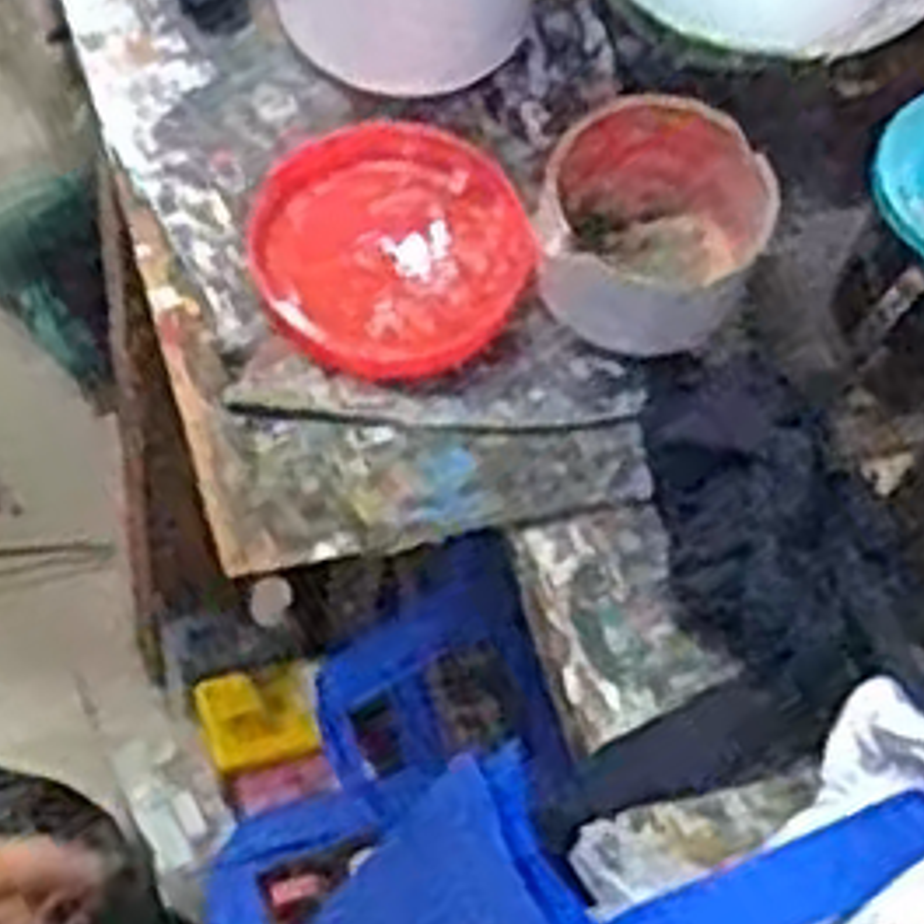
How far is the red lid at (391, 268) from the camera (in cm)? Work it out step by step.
Edge pixels: (246, 252), (537, 252)
True span ~ 10.9 cm
Span in the image = 537 - 246 = 291 px
Focal length ~ 1950 px
Depth = focal length * true span / span in the image = 1950 * 10.9 / 291 = 73.0 cm
